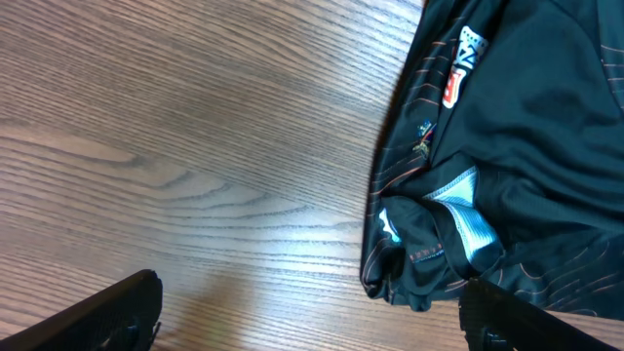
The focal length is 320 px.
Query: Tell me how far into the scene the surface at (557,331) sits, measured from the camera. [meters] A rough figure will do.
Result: 0.06
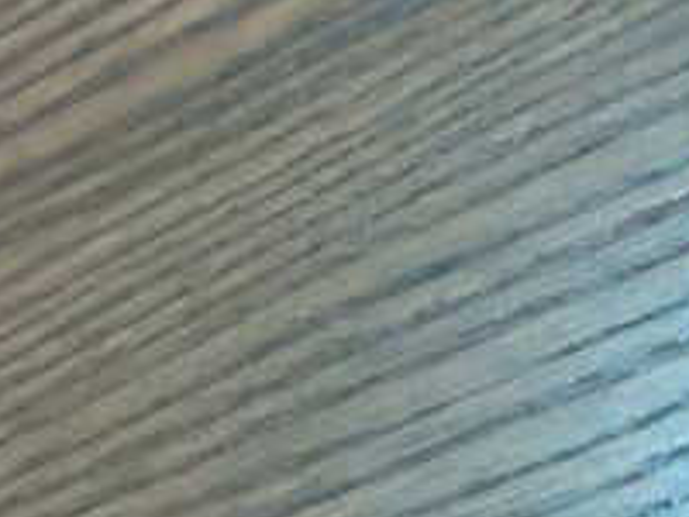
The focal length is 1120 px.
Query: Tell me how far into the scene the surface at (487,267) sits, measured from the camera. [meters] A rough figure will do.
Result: 0.12
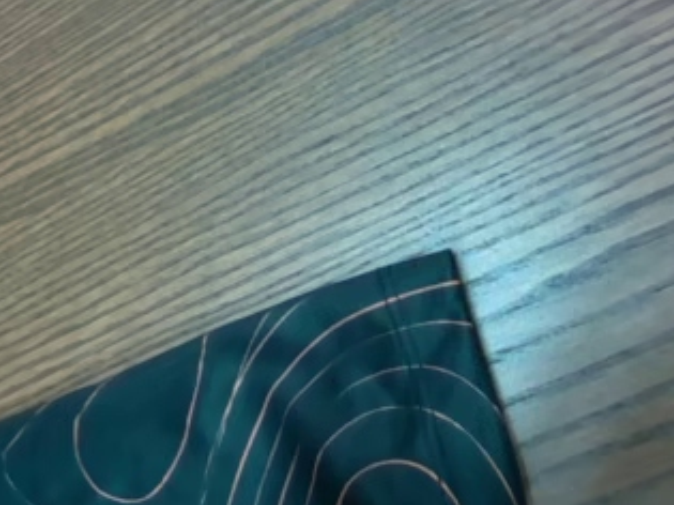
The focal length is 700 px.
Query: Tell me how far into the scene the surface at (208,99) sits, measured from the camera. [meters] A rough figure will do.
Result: 0.22
